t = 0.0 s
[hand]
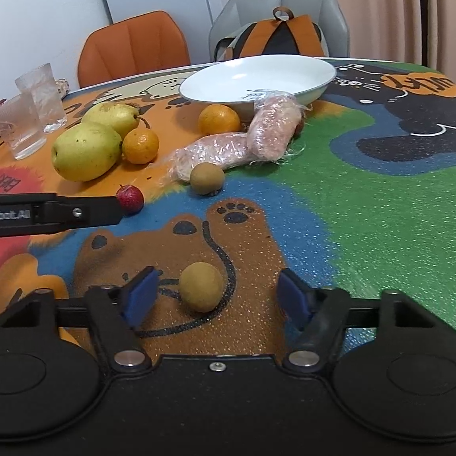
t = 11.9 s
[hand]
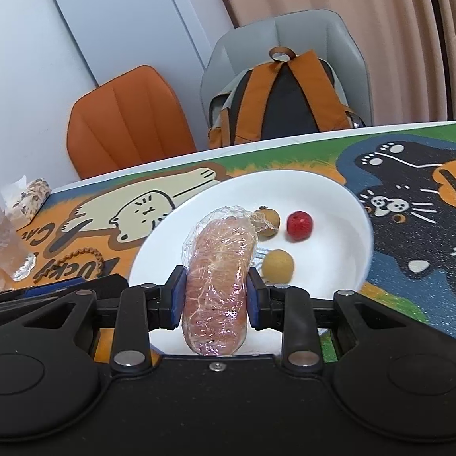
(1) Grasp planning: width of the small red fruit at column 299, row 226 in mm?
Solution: 24 millimeters
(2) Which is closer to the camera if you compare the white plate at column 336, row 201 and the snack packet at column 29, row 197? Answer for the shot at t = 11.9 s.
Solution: the white plate
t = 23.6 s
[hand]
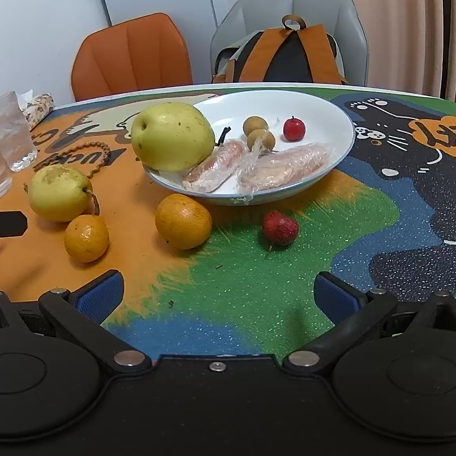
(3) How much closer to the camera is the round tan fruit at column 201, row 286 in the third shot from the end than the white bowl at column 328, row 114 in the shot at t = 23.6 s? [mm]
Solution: 135 millimeters
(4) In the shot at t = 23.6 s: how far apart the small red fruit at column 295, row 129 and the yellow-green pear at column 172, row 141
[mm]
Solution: 139 millimeters
